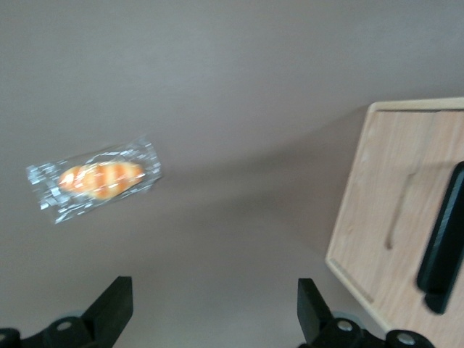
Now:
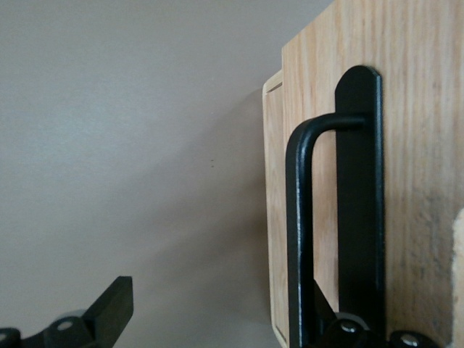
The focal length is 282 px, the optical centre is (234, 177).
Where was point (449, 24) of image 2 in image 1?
out of view
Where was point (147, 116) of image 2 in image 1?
[296, 98]
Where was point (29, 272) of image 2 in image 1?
[203, 176]
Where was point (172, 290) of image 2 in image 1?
[276, 212]
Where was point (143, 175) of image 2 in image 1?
[282, 136]
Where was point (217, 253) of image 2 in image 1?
[309, 197]
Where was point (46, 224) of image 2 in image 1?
[220, 150]
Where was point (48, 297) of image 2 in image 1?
[208, 195]
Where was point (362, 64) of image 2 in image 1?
out of view
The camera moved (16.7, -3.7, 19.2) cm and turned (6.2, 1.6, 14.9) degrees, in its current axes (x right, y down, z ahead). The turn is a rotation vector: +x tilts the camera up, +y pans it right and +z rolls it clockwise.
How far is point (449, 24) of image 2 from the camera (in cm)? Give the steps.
In image 1: out of view, so can't triangulate
Depth by eye ≈ 9.3 cm
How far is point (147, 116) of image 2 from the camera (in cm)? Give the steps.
In image 1: (296, 98)
Lens distortion: small
With the camera's turn undone = (296, 98) rotated by (-6.2, -1.6, -14.9) degrees = (269, 118)
Disparity in x = 269 - 147 = 122 px
Pixels from centre = 269 - 234 = 35 px
Depth = (focal length * move right - pixels from centre * move ahead) / disparity = (282 * 16.7 - 35 * 19.2) / 122 = (4709.4 - 672) / 122 = 4037.4 / 122 = 33.1 cm
